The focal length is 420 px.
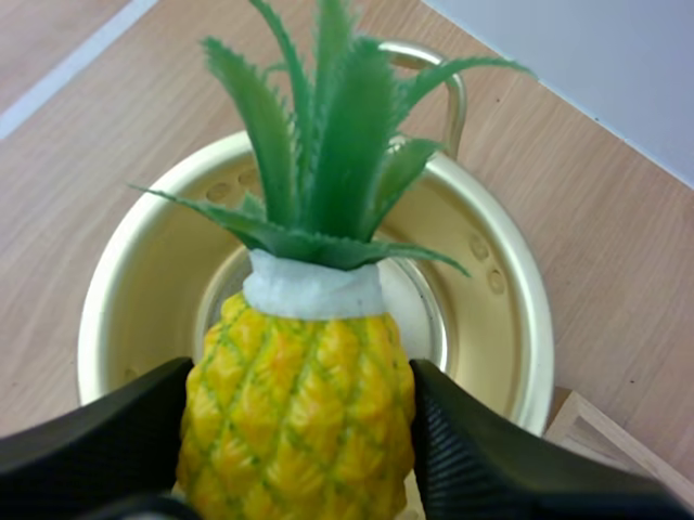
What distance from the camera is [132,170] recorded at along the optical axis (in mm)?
227

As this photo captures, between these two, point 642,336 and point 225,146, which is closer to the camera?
point 225,146

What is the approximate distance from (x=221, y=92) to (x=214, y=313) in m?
0.13

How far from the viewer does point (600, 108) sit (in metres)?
0.24

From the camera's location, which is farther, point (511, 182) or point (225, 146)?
point (511, 182)

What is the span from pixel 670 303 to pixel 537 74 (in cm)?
15.0

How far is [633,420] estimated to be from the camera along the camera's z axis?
21.1cm

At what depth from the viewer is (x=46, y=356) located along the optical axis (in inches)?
8.05

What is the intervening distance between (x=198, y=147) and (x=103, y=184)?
0.05m

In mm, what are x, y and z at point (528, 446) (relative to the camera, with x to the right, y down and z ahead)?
(30, 31, 71)

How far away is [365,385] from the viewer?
8.9cm

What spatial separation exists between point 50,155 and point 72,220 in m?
0.04

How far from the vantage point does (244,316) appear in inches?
3.75

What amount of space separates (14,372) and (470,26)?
1.021 ft

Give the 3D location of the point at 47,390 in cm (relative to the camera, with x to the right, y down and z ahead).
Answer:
(-14.6, 6.1, 20.1)

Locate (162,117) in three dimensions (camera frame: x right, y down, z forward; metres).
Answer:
(-0.106, -0.083, 0.235)

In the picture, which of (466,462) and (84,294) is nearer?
(466,462)

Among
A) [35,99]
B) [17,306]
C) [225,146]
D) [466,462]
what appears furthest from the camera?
[35,99]

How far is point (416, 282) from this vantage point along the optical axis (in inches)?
8.43

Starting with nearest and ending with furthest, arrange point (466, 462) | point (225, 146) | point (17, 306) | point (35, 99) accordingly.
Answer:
point (466, 462) < point (225, 146) < point (17, 306) < point (35, 99)

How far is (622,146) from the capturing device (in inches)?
9.59

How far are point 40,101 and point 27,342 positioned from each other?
0.441ft

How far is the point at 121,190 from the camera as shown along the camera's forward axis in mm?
225
